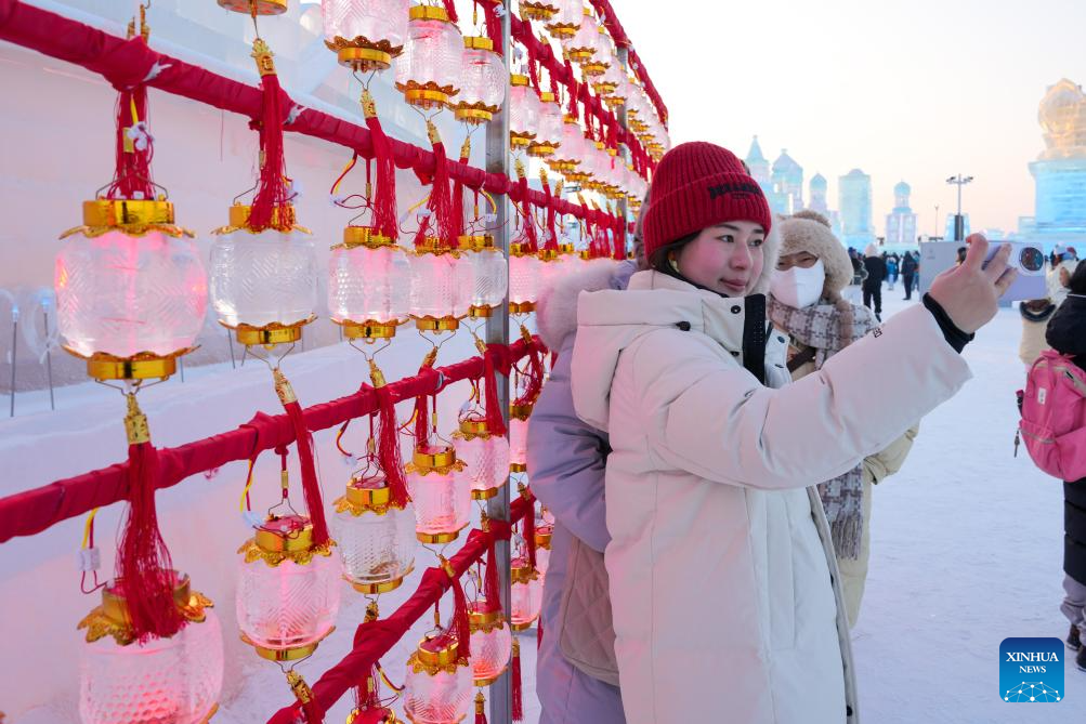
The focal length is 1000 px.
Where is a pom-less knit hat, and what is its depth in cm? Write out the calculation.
Location: (701, 195)
Opposite edges: (645, 213), (756, 182)
Span in pixels = sqrt((756 - 645)^2 + (213 - 182)^2) = 115 px
True span: about 21.5 cm
Distance from the camera = focal length * true span / span in pixels = 1000 * 21.5 / 115 = 187.0 cm
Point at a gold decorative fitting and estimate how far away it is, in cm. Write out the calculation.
Location: (120, 620)
Opposite edges: (76, 627), (206, 596)
Span in pixels = sqrt((206 - 76)^2 + (627 - 596)^2) = 134 px
True span: about 16.5 cm
Distance from the camera = focal length * true span / span in pixels = 1000 * 16.5 / 134 = 123.1 cm
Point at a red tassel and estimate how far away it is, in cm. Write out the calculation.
Location: (271, 152)
Opposite edges: (262, 41), (273, 226)
Span in pixels = sqrt((273 - 262)^2 + (226 - 41)^2) = 185 px
True span: about 26.6 cm
Distance from the camera = focal length * true span / span in pixels = 1000 * 26.6 / 185 = 143.8 cm
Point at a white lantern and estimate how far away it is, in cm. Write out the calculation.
Location: (129, 290)
Opposite edges: (125, 201), (133, 377)
Span in pixels = sqrt((133 - 125)^2 + (377 - 201)^2) = 176 px
True span: about 20.9 cm
Distance from the camera = focal length * true span / span in pixels = 1000 * 20.9 / 176 = 118.8 cm
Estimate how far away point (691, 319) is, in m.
1.677
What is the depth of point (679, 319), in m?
1.672
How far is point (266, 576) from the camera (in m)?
1.451
